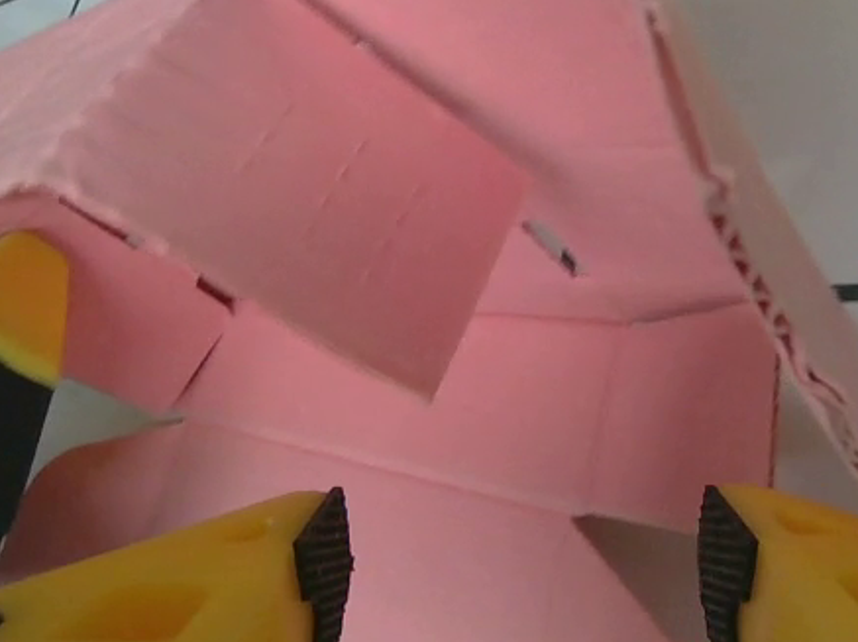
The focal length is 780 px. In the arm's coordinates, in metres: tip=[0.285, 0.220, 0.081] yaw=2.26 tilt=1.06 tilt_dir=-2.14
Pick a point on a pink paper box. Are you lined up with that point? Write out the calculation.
Pink paper box: pixel (409, 146)
Spot straight below the gripper: (696, 580)
Gap right in the picture ≈ -0.004 m
Gap up in the picture ≈ 0.044 m
Picture right, in the arm's axes = (cos(yaw), sin(yaw)) = (cos(2.26), sin(2.26)) = (-0.636, 0.772)
Picture up, in the arm's axes = (-sin(yaw), cos(yaw)) = (-0.772, -0.636)
Move = gap right × picture right + gap up × picture up = -0.004 × (-0.636, 0.772) + 0.044 × (-0.772, -0.636) = (-0.031, -0.031) m
New position = tip + move = (0.285, 0.220) + (-0.031, -0.031) = (0.254, 0.189) m
Distance to move = √((-0.031)² + (-0.031)²) = 0.044 m
Lined up (within 0.02 m)? 0.044 ≥ 0.02, so no
